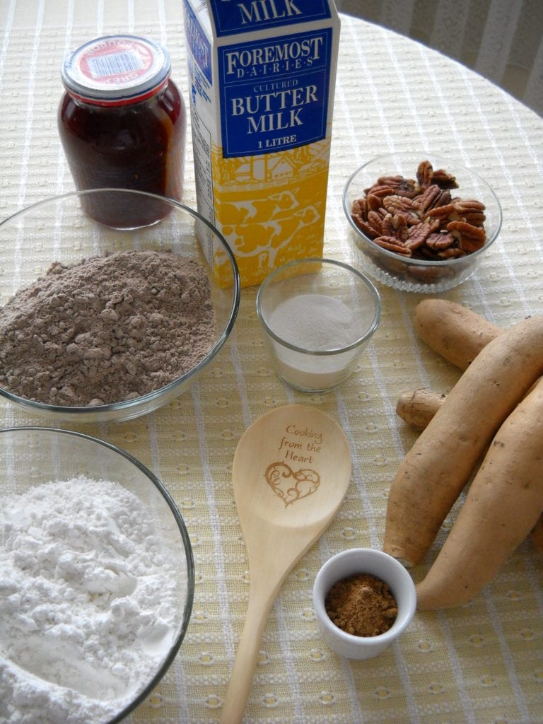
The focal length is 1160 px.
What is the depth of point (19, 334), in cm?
69.1
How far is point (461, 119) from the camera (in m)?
0.881
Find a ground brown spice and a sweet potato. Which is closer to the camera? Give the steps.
Ground brown spice: pixel (361, 605), depth ≈ 60.8 cm
Sweet potato: pixel (453, 330), depth ≈ 72.1 cm
Depths: 60.8 < 72.1
Answer: ground brown spice
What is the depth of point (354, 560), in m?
0.618
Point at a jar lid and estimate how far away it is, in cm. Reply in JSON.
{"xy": [116, 70], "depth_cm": 72.5}
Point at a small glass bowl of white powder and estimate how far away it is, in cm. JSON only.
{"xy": [317, 321], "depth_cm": 72.3}
